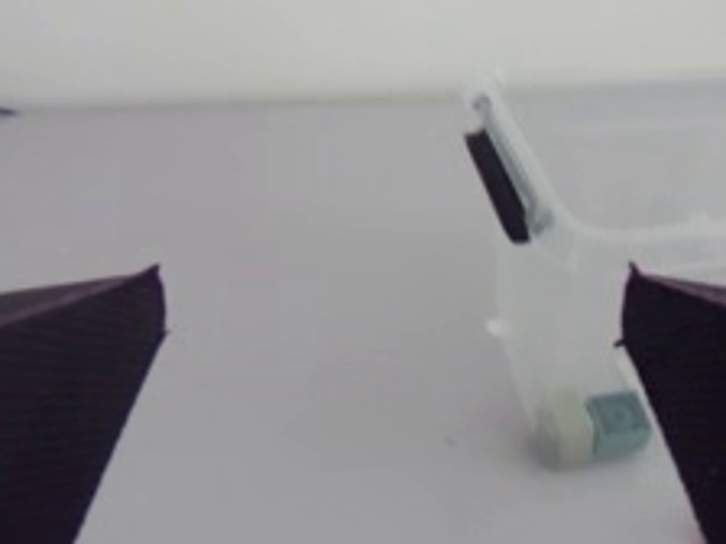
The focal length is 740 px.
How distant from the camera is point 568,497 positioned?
38.6 cm

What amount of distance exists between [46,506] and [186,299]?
1.498 ft

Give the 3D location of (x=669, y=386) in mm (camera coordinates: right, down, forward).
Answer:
(40, 17, 92)

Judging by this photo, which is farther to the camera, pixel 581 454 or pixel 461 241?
pixel 461 241

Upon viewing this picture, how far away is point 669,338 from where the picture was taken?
92mm

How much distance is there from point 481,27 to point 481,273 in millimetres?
342

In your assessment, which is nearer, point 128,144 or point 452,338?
point 452,338

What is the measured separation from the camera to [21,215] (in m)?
0.609

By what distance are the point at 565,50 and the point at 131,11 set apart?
487mm

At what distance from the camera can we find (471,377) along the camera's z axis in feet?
1.523

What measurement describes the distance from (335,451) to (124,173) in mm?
381

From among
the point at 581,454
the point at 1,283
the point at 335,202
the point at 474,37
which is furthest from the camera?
the point at 474,37

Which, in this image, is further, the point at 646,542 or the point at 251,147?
the point at 251,147

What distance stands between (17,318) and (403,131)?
690 millimetres

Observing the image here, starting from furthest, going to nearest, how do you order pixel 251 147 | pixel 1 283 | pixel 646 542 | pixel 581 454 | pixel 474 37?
pixel 474 37
pixel 251 147
pixel 1 283
pixel 581 454
pixel 646 542

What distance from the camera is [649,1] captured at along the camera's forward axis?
2.472 feet

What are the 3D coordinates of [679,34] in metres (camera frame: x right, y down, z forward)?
(0.378, -0.270, 0.781)

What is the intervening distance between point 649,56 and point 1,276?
728 millimetres

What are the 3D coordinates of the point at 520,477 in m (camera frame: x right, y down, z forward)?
(0.086, 0.119, 0.399)

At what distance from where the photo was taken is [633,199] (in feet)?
1.521

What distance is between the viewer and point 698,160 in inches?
17.89

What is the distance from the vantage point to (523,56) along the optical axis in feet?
2.573

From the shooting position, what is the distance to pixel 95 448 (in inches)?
3.50
